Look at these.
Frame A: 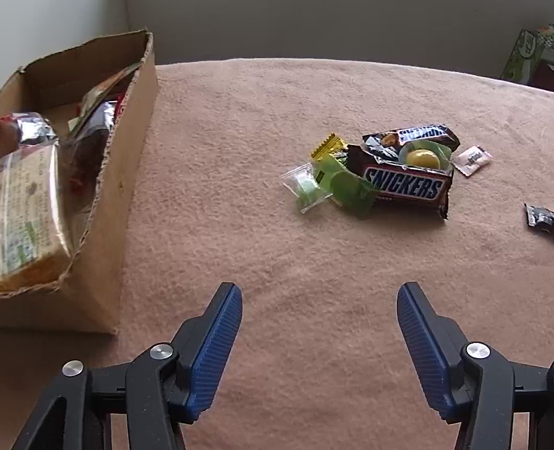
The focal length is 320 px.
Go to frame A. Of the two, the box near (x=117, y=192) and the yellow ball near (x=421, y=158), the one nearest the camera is the box.
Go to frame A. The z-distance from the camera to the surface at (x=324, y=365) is 15.1 cm.
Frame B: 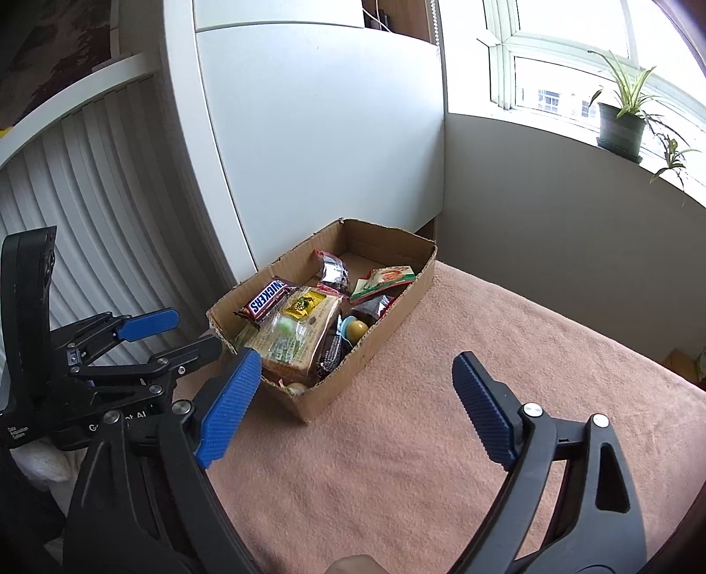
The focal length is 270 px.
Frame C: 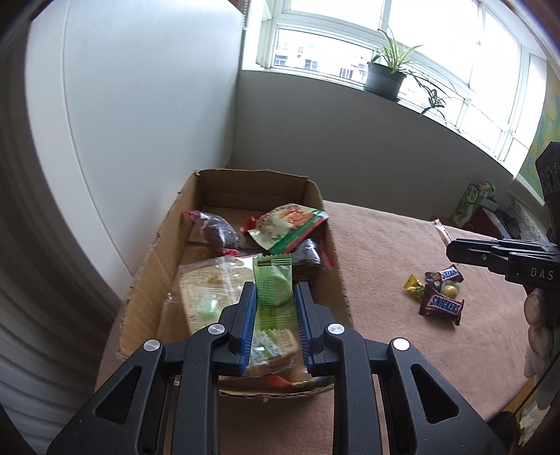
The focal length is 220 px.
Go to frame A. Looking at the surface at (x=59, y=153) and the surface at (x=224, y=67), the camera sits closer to the surface at (x=59, y=153).
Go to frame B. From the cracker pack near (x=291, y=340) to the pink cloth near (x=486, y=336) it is 22.0 cm.
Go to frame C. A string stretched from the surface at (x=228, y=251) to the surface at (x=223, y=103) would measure 46.8 cm.
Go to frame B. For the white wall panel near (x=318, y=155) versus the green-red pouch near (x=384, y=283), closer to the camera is the green-red pouch.
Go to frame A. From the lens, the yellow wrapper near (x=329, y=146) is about 23.6 cm away.
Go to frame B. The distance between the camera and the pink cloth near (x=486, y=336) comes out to 29.0 cm.
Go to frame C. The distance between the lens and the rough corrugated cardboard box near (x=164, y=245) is 19.6 cm.
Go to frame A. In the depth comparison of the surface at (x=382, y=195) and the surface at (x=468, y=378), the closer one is the surface at (x=468, y=378).
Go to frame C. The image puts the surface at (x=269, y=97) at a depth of 59.9 cm.
